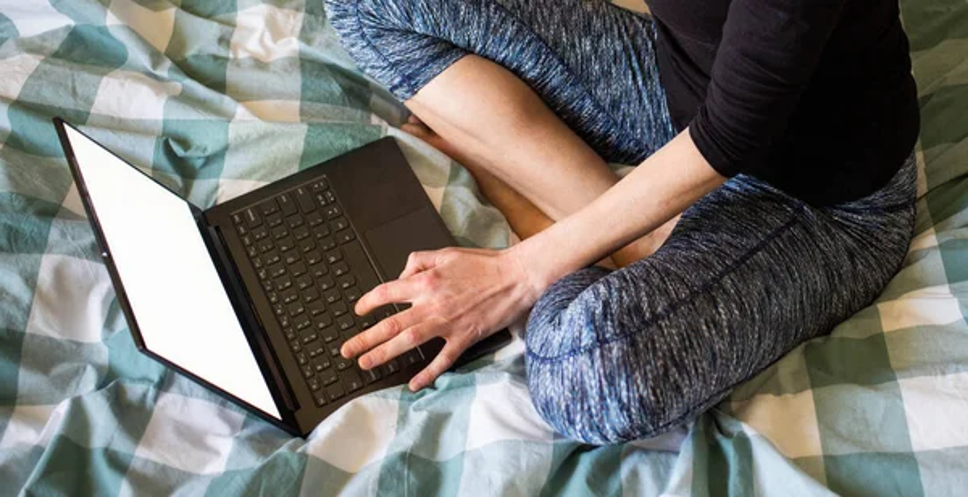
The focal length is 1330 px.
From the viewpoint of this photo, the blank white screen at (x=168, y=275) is four feet away.
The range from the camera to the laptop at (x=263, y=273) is five feet.
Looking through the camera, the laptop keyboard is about five feet away.
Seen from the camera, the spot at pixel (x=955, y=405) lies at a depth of four feet.
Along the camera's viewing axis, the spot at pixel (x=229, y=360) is four feet out.
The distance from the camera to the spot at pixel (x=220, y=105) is five feet.
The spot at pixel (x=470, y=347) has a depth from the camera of five feet.
